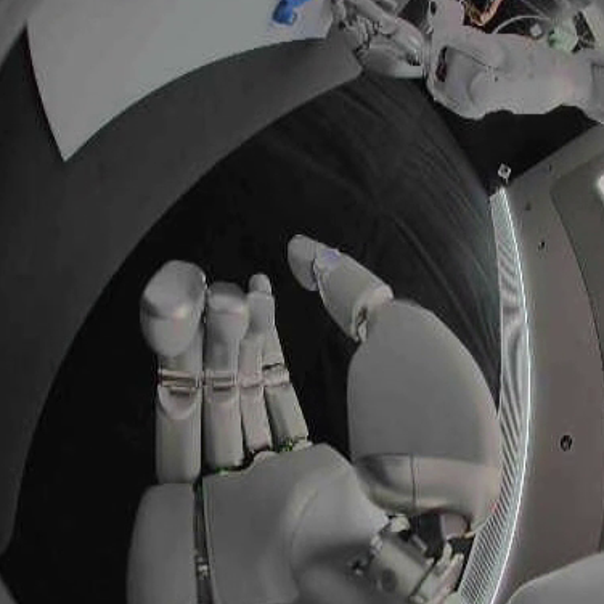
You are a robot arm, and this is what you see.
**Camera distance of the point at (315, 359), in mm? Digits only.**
587

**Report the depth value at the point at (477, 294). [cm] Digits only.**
116.7

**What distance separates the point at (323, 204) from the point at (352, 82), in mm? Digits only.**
969

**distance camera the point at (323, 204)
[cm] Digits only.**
74.8

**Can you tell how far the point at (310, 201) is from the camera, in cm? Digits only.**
72.7

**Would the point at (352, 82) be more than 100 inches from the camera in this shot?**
No

